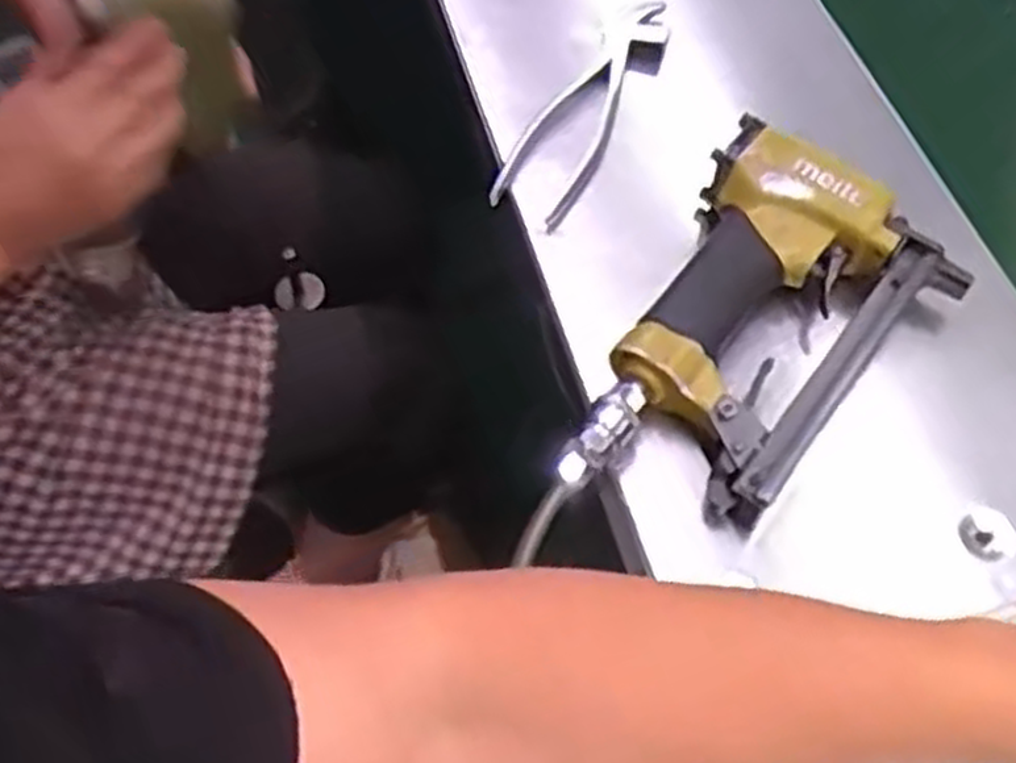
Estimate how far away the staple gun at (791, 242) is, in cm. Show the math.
Edge pixels: (945, 255), (708, 513)
Real size ≈ 17.5 cm
Size in pixels = √((945 - 708)² + (513 - 255)²) = 350 px
Focal length ≈ 1000 px
Distance = focal length × real size / size in pixels = 1000 × 17.5 / 350 = 50.0 cm
